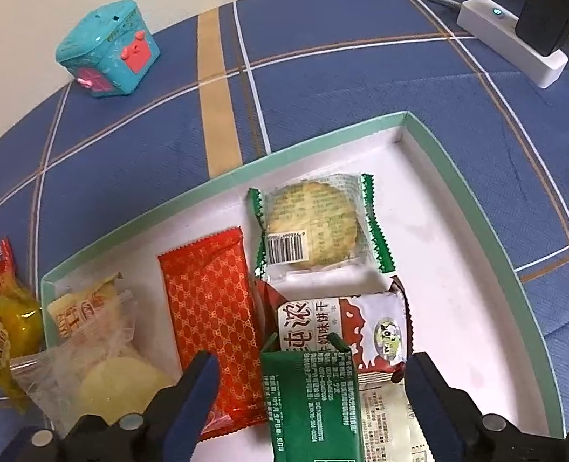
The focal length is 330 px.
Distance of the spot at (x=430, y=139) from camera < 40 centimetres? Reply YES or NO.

YES

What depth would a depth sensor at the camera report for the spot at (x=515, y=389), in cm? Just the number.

14.2

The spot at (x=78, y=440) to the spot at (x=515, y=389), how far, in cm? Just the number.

21.1

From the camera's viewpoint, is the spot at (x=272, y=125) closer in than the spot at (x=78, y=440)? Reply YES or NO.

NO

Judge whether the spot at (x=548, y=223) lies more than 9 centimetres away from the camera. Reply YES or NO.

YES

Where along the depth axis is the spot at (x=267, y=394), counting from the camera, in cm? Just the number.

12.7

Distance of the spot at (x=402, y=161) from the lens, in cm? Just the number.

20.9

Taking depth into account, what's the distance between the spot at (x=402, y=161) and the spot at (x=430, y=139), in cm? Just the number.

3.1

